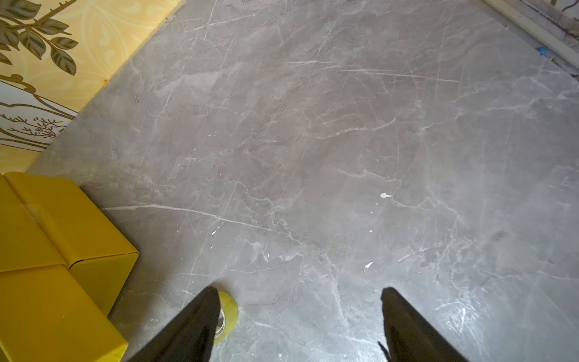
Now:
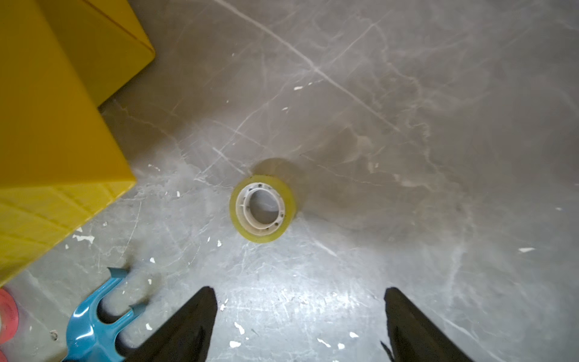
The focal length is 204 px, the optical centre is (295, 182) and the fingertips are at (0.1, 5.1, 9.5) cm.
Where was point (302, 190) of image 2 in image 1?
[236, 292]
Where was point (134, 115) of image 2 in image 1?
[137, 292]
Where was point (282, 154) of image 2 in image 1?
[218, 275]
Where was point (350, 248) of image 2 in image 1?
[276, 316]
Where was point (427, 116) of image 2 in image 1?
[281, 215]
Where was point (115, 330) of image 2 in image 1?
out of view
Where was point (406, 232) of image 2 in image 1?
[301, 289]
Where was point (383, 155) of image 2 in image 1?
[269, 248]
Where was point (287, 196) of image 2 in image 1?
[228, 300]
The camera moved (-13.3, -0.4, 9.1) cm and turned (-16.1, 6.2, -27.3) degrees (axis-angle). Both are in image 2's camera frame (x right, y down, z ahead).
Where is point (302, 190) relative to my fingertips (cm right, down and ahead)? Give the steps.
Same point in image 1: (236, 292)
Lens distortion: small
With the camera's turn undone = (236, 292) rotated by (16.1, -6.2, 27.3) degrees = (188, 190)
Parallax in x = 188 - 302 = -114 px
Pixels from centre = 188 - 295 = -107 px
Depth = (focal length * move right - pixels from centre * move ahead) / parallax = (204 * (-13.3) - (-107) * 9.1) / (-114) = (-2713.2 - (-973.7)) / (-114) = -1739.5 / (-114) = 15.3 cm
Right of the camera = (x - centre x) * depth / focal length = (302 - 295) * 15.3 / 204 = 0.5 cm
Down from the camera = (y - centre y) * depth / focal length = (190 - 182) * 15.3 / 204 = 0.6 cm
Offset = (right, down, depth) - fingertips = (0.5, 0.6, 15.3) - (0.1, 5.1, 9.5) = (0.4, -4.5, 5.8) cm
Is that point where the fingertips would close? no
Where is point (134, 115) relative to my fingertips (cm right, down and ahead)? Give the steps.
Same point in image 1: (137, 292)
Lens distortion: small
With the camera's turn undone = (137, 292) rotated by (16.1, -6.2, 27.3) degrees = (87, 146)
Parallax in x = 87 - 134 = -47 px
Pixels from centre = 87 - 295 = -208 px
Depth = (focal length * move right - pixels from centre * move ahead) / parallax = (204 * (-13.3) - (-208) * 9.1) / (-47) = (-2713.2 - (-1892.8)) / (-47) = -820.4 / (-47) = 17.5 cm
Right of the camera ~ -14.0 cm
Down from the camera ~ -5.3 cm
Offset = (right, down, depth) - fingertips = (-14.0, -5.3, 17.5) - (0.1, 5.1, 9.5) = (-14.1, -10.4, 8.0) cm
Is that point where the fingertips would close? no
